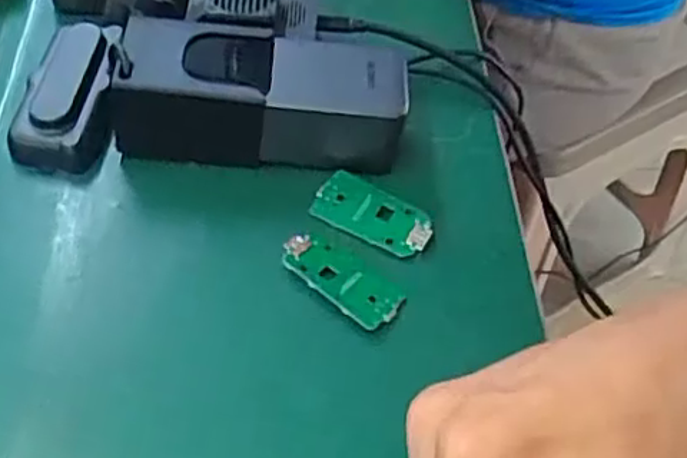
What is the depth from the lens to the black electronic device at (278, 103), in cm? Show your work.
Opposite edges: (111, 85), (408, 113)
Physical span across the line of sight ≈ 16.6 cm
Span in the image = √((408 - 111)² + (113 - 85)²) = 298 px
Focal length ≈ 810 px
Depth = focal length × physical span / span in the image = 810 × 16.6 / 298 = 45.1 cm
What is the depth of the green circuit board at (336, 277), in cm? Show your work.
Opposite edges: (288, 240), (393, 320)
Physical span across the line of sight ≈ 6.7 cm
Span in the image = √((393 - 288)² + (320 - 240)²) = 132 px
Depth = focal length × physical span / span in the image = 810 × 6.7 / 132 = 41.1 cm
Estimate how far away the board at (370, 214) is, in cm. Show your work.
Opposite edges: (319, 188), (430, 243)
Physical span across the line of sight ≈ 6.6 cm
Span in the image = √((430 - 319)² + (243 - 188)²) = 124 px
Depth = focal length × physical span / span in the image = 810 × 6.6 / 124 = 43.1 cm
